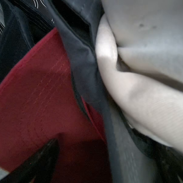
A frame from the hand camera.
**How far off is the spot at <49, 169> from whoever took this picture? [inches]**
4 inches

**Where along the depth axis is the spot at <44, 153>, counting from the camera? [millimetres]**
87 millimetres

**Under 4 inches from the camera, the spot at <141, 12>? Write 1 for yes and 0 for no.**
1

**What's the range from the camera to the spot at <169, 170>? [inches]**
3 inches

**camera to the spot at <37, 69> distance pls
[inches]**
3 inches

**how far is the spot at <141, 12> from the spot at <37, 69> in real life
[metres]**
0.07 metres

